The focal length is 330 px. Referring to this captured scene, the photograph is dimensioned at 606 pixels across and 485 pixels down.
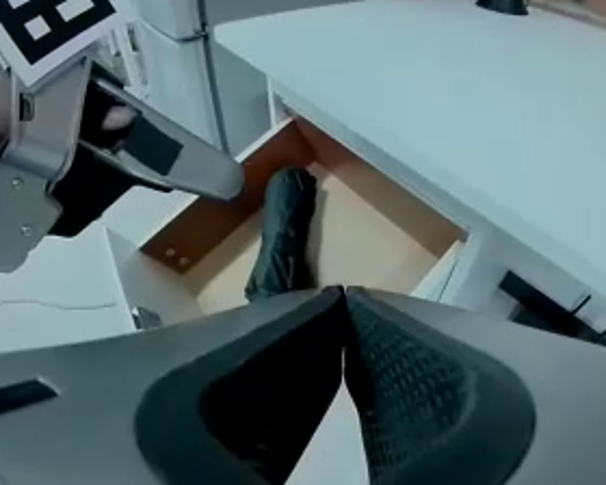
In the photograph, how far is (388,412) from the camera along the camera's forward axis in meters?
0.099

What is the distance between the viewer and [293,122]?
426 mm

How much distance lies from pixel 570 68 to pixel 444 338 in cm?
34.7

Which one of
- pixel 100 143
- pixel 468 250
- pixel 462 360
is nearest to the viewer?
pixel 462 360

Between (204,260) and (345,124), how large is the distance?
0.364 meters

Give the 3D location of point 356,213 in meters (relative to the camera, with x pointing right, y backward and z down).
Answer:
(0.071, -0.442, -0.038)

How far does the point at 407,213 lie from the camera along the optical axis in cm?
35.6

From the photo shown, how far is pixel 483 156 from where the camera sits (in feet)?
0.530

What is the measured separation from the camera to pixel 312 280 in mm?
430

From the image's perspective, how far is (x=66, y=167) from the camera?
0.427 feet

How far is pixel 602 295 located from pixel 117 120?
0.243 metres

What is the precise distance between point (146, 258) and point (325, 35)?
14.06 inches

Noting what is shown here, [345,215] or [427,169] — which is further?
[345,215]

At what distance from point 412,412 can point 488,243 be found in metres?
0.193

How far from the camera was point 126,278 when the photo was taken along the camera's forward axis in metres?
0.347

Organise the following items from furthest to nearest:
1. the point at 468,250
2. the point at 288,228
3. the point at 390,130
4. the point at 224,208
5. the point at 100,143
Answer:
1. the point at 224,208
2. the point at 288,228
3. the point at 468,250
4. the point at 390,130
5. the point at 100,143

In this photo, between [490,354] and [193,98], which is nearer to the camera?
[490,354]

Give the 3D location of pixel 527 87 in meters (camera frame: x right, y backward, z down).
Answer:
(0.189, -0.213, -0.120)

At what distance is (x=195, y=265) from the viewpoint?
0.504 metres

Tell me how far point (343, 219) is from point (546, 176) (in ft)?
1.009

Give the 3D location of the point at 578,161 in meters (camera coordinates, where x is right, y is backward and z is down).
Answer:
(0.166, -0.154, -0.038)

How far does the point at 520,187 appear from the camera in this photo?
5.73 inches
